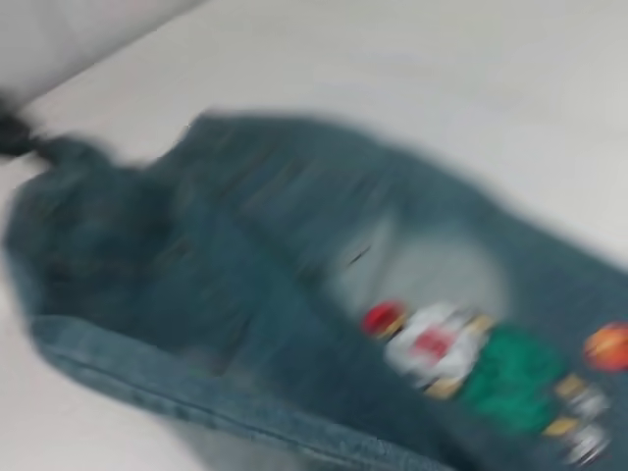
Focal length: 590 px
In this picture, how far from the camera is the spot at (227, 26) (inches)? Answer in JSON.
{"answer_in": 34}
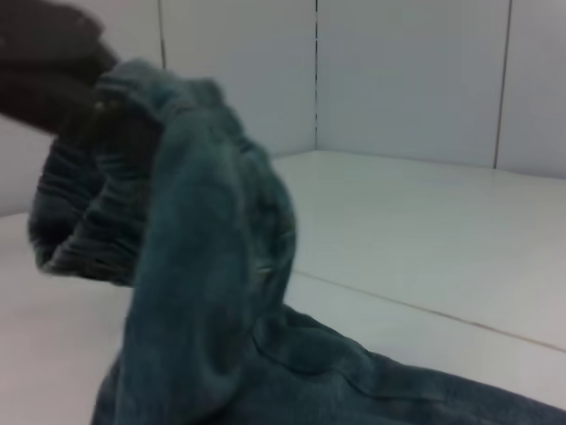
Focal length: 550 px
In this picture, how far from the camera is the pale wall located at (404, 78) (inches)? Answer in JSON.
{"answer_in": 42}
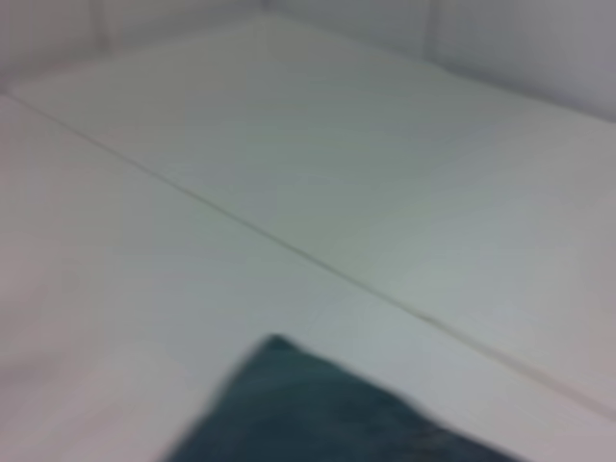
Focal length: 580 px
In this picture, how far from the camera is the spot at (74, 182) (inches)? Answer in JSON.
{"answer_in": 26}
